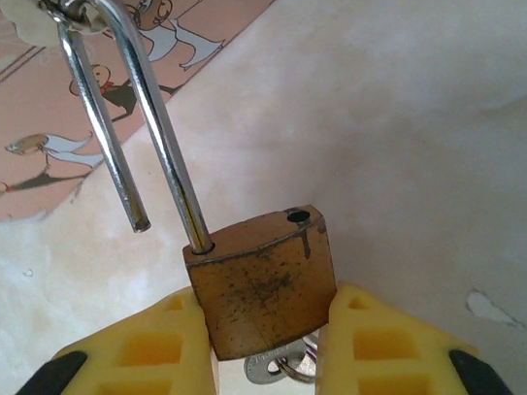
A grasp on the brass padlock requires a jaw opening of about 3.0 centimetres.
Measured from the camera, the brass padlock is 7.8 centimetres away.
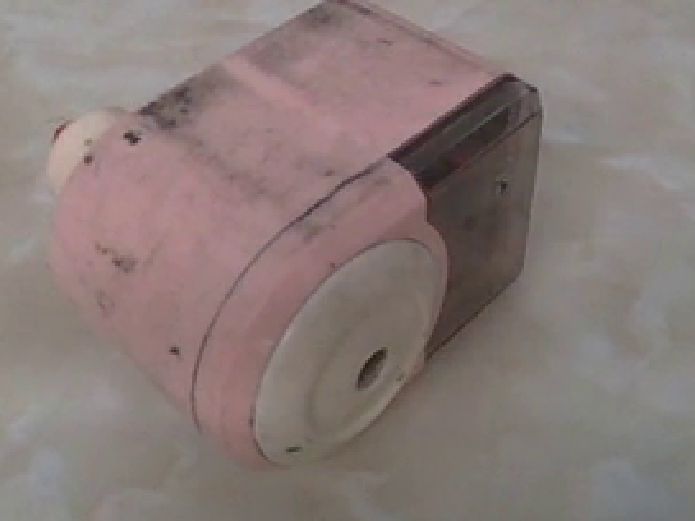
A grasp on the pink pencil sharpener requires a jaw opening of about 8.7 centimetres.
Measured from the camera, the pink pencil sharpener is 16.9 centimetres away.
